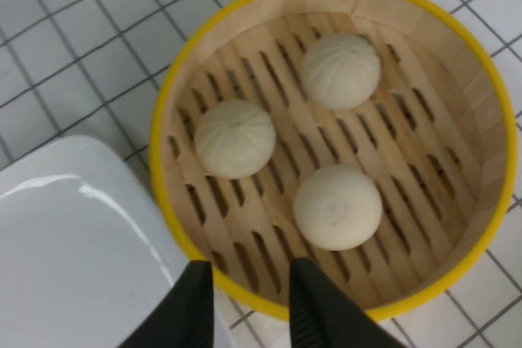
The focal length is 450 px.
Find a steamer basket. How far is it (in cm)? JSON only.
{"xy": [428, 136], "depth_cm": 30.1}
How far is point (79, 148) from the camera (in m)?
0.328
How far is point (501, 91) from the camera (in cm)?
27.8
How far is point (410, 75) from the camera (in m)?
0.312
